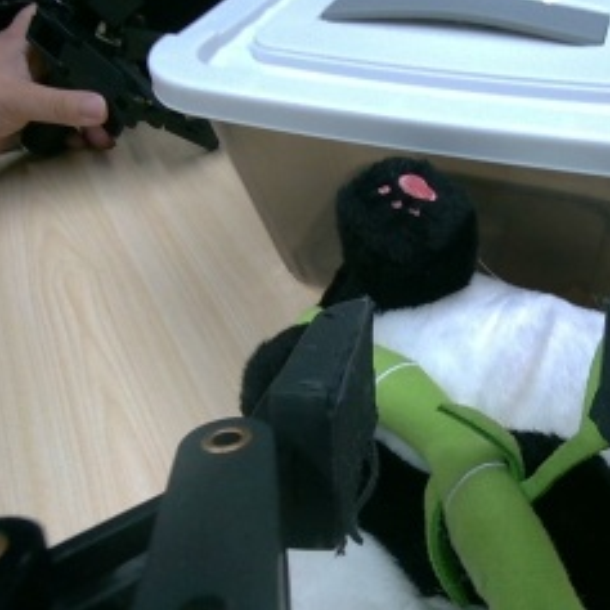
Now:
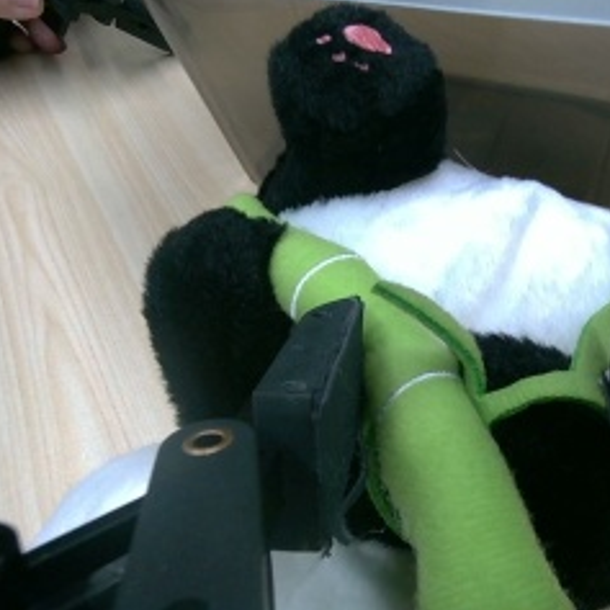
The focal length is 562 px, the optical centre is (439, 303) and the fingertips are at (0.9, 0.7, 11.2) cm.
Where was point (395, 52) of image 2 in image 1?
[439, 199]
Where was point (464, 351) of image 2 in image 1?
[507, 451]
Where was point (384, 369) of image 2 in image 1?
[449, 459]
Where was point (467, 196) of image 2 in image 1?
[497, 310]
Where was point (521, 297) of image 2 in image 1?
[545, 396]
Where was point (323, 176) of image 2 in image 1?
[380, 293]
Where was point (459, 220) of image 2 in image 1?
[492, 331]
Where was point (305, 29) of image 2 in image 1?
[368, 180]
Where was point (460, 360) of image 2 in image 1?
[505, 456]
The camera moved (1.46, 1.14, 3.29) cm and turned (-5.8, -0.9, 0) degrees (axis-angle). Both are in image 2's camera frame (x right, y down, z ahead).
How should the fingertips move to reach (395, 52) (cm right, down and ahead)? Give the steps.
In image 1: (439, 199)
Lens distortion: small
Corrected for the turn = (439, 199) rotated by (5.8, 0.9, 0) degrees = (448, 139)
Parallax in y = 139 - 52 = 87 px
Pixels from centre = 139 - 303 = -164 px
Depth = (focal length · move down - pixels from centre · move ahead) / parallax = (562 · 1.14 - (-164) · 3.29) / 87 = (640.68 - (-539.56)) / 87 = 1180.24 / 87 = 13.6 cm
Right of the camera = (x - centre x) · depth / focal length = (395 - 439) · 13.6 / 562 = -1.1 cm
Down from the camera = (y - centre y) · depth / focal length = (52 - 303) · 13.6 / 562 = -6.1 cm
From the fingertips = (right, down, depth) - fingertips = (-1.1, -6.1, 13.6) - (0.9, 0.7, 11.2) = (-2.0, -6.8, 2.4) cm
Between the fingers? no
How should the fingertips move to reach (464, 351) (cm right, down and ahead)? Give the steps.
In image 1: (507, 451)
Lens distortion: small
Corrected for the turn = (507, 451) rotated by (5.8, 0.9, 0) degrees = (514, 392)
Parallax in x = 514 - 464 = 50 px
Pixels from centre = 514 - 439 = 75 px
Depth = (focal length · move right - pixels from centre · move ahead) / parallax = (562 · 1.46 - 75 · 3.29) / 50 = (820.52 - 246.75) / 50 = 573.77 / 50 = 11.5 cm
Right of the camera = (x - centre x) · depth / focal length = (464 - 439) · 11.5 / 562 = 0.5 cm
Down from the camera = (y - centre y) · depth / focal length = (351 - 303) · 11.5 / 562 = 1.0 cm
From the fingertips = (right, down, depth) - fingertips = (0.5, 1.0, 11.5) - (0.9, 0.7, 11.2) = (-0.4, 0.3, 0.3) cm
Between the fingers? yes
